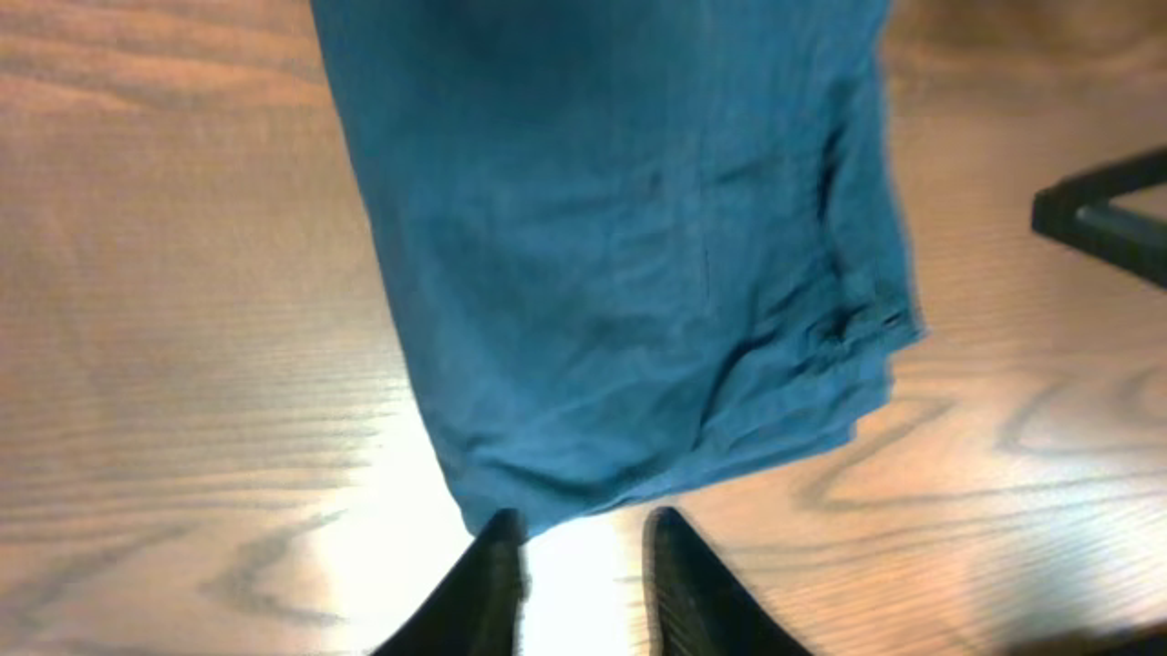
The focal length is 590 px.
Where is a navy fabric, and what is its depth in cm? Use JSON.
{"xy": [617, 148], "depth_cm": 27.8}
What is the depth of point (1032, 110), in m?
0.347
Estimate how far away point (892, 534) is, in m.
0.367
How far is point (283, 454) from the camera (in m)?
0.271
